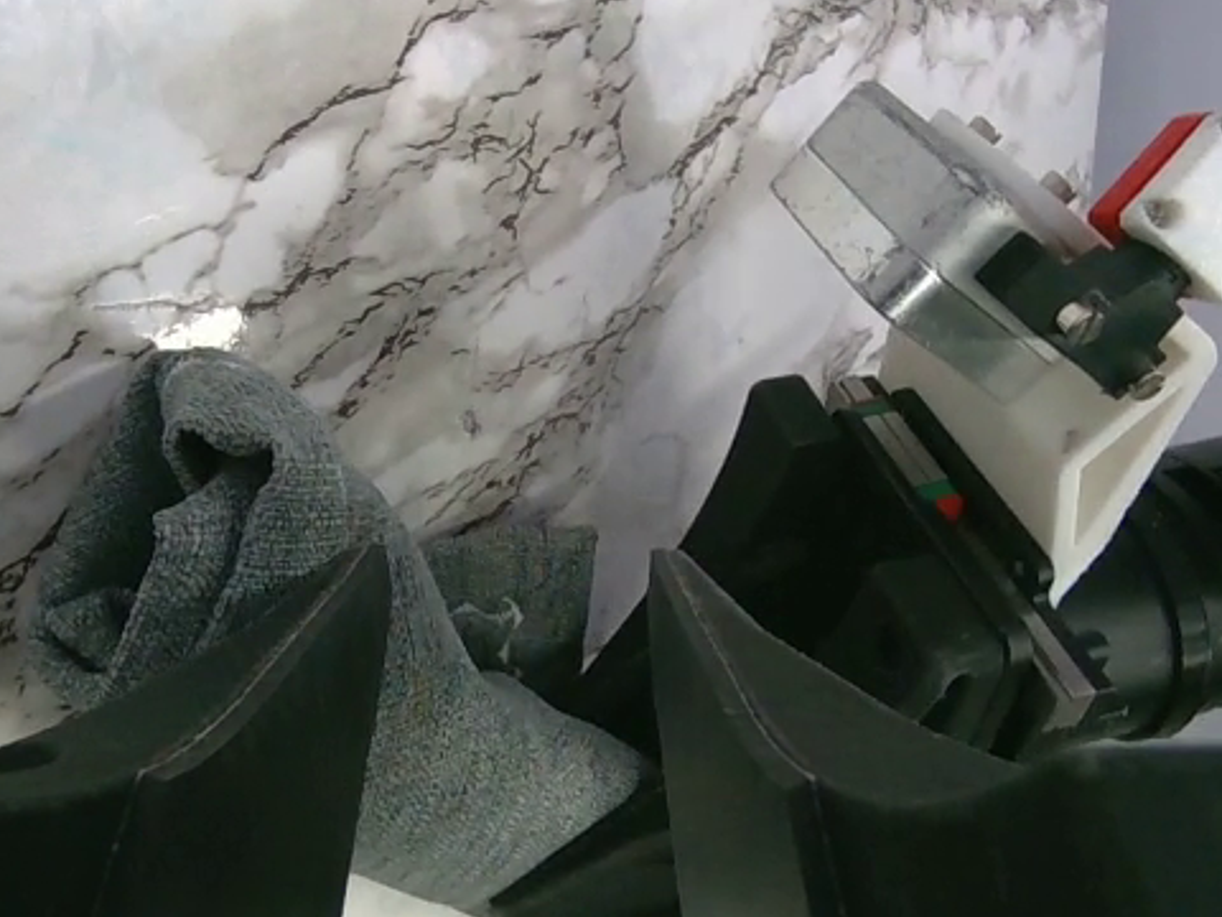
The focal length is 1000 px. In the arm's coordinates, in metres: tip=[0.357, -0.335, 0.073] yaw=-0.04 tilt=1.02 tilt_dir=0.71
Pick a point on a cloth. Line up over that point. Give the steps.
Cloth: pixel (220, 495)
Going straight down, the gripper lands at: (295, 501)
Gap right in the picture ≈ -0.031 m
Gap up in the picture ≈ 0.014 m
Picture right, in the arm's axes = (cos(yaw), sin(yaw)) = (cos(-0.04), sin(-0.04)) = (0.999, -0.040)
Picture up, in the arm's axes = (-sin(yaw), cos(yaw)) = (0.040, 0.999)
Move = gap right × picture right + gap up × picture up = -0.031 × (0.999, -0.040) + 0.014 × (0.040, 0.999) = (-0.030, 0.015) m
Goal = tip + move = (0.357, -0.335) + (-0.030, 0.015) = (0.327, -0.320) m
Distance to move = √((-0.030)² + 0.015²) = 0.034 m
Lined up before moving (within 0.02 m)? 0.034 ≥ 0.02, so no
